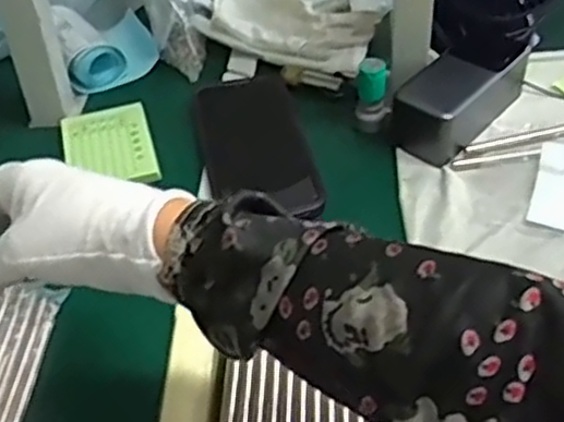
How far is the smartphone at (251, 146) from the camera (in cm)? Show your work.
Edges: (265, 75), (303, 219)
Actual span across the line of sight: about 11.9 cm
Apparent span = sqrt((303 - 265)^2 + (219 - 75)^2) = 149 px
Focal length: about 760 px
Distance from the camera = focal length * actual span / apparent span = 760 * 11.9 / 149 = 60.7 cm
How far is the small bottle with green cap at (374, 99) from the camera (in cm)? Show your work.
Edges: (372, 57), (371, 133)
Actual span across the line of sight: about 6.1 cm
Apparent span = sqrt((372 - 371)^2 + (133 - 57)^2) = 76 px
Distance from the camera = focal length * actual span / apparent span = 760 * 6.1 / 76 = 61.0 cm
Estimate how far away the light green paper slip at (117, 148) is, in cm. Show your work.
Edges: (62, 146), (154, 147)
Actual span across the line of sight: about 7.4 cm
Apparent span = sqrt((154 - 62)^2 + (147 - 146)^2) = 92 px
Distance from the camera = focal length * actual span / apparent span = 760 * 7.4 / 92 = 61.1 cm
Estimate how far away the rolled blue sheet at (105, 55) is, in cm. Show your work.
Edges: (62, 50), (158, 50)
Actual span across the line of sight: about 9.0 cm
Apparent span = 158 - 62 = 96 px
Distance from the camera = focal length * actual span / apparent span = 760 * 9.0 / 96 = 71.2 cm
